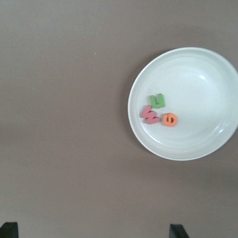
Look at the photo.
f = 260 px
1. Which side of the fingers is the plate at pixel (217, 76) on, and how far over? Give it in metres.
right by 0.193
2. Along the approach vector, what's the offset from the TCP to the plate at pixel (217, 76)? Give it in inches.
11.4
